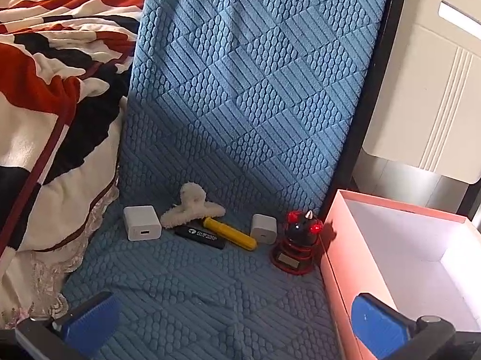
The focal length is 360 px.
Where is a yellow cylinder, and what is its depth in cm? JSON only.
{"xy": [228, 233], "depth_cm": 58.5}
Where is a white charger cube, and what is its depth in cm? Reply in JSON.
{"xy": [142, 222], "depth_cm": 53.5}
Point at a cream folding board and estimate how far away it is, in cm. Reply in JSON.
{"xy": [439, 73], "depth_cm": 50.7}
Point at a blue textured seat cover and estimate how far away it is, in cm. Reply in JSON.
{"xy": [199, 294], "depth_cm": 46.9}
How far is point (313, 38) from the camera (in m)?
0.488
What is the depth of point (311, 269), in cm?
57.1
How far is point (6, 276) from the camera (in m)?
0.282
